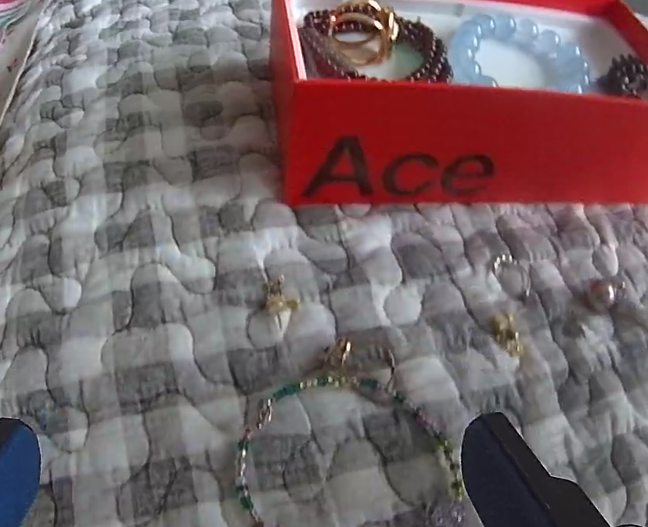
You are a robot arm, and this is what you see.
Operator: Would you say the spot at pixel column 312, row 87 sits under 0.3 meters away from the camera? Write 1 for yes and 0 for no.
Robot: 1
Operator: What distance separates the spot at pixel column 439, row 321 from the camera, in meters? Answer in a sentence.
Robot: The distance between the lens and the spot at pixel column 439, row 321 is 0.192 meters.
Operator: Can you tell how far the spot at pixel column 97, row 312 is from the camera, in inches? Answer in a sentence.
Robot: From the viewpoint of this photo, the spot at pixel column 97, row 312 is 7.0 inches away.
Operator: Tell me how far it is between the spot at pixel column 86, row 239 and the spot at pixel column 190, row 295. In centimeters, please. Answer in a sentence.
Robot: As the crow flies, the spot at pixel column 86, row 239 to the spot at pixel column 190, row 295 is 4.7 centimeters.
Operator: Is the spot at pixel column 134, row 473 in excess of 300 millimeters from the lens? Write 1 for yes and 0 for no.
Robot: 0
